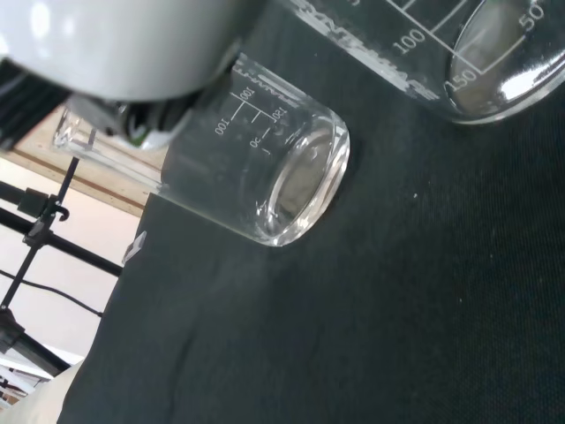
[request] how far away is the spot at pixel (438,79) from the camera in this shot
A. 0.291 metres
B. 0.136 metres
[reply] B.
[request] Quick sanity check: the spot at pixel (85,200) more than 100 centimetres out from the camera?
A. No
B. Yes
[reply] B.
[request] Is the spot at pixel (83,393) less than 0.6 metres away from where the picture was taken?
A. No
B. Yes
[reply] B.
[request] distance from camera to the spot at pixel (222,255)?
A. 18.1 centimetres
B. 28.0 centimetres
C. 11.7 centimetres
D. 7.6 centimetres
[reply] B.
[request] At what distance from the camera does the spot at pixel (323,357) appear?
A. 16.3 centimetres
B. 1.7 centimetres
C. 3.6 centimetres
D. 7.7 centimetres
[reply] A.
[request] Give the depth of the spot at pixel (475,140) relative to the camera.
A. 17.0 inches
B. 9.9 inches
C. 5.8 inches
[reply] C.
